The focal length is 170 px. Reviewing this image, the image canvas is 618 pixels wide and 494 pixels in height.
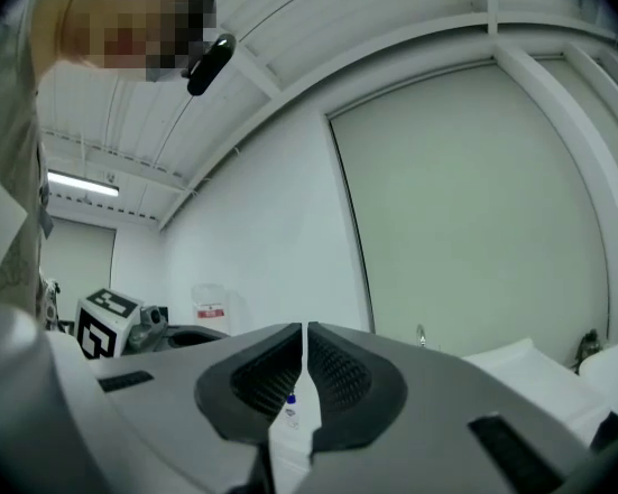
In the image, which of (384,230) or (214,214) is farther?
(214,214)

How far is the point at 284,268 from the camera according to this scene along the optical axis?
1057 mm

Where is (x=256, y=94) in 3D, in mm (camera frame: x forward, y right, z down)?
(1177, -470, -1389)

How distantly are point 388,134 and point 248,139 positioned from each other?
1.393 m

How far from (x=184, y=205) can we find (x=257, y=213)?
2081 millimetres

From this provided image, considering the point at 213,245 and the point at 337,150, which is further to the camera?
the point at 213,245

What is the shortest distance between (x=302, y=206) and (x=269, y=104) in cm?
101.7

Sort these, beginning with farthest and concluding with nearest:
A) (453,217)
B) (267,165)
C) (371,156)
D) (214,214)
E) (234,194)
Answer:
1. (214,214)
2. (234,194)
3. (267,165)
4. (371,156)
5. (453,217)

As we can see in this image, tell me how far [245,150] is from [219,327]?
1.687 meters

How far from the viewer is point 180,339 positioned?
0.590 ft

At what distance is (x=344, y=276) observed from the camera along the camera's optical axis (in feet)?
2.770

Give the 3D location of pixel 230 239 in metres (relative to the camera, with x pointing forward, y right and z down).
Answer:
(1.438, -0.707, -0.068)

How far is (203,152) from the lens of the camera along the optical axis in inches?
66.65

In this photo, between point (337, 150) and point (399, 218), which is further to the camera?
point (337, 150)

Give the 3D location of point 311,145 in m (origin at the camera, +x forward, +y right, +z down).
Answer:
(1.083, 0.020, -0.720)

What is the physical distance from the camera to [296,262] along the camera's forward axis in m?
1.010

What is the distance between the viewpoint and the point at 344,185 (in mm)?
1062

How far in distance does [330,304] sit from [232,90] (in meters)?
1.881

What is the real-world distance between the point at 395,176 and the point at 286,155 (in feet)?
2.633

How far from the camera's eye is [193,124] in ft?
4.274

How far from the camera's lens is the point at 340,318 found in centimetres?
82.0

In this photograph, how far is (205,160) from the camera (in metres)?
1.785

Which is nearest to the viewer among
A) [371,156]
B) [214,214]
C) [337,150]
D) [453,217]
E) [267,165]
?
[453,217]
